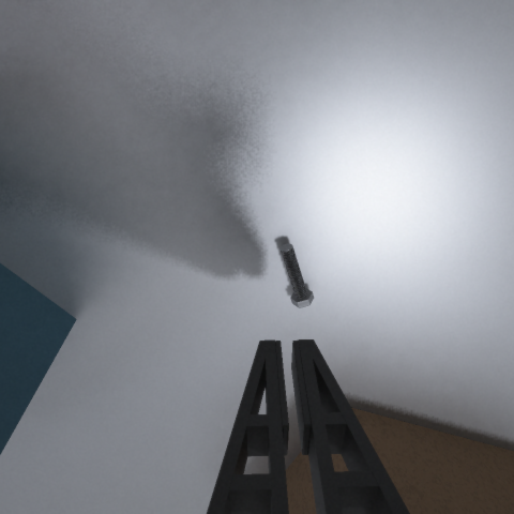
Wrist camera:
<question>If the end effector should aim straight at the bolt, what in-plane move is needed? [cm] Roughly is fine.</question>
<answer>right: 1cm; up: 1cm</answer>
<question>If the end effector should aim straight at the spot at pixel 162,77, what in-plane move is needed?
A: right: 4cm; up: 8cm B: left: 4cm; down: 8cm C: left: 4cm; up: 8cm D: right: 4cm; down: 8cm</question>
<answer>C</answer>
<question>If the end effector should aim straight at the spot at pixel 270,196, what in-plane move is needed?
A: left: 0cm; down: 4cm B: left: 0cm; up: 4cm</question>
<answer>B</answer>
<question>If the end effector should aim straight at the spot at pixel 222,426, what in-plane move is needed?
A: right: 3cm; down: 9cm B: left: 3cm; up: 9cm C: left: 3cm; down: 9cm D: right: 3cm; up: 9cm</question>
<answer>C</answer>
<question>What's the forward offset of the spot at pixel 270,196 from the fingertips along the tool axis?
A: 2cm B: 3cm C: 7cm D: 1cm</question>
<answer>B</answer>
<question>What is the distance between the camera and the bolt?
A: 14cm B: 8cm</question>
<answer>A</answer>
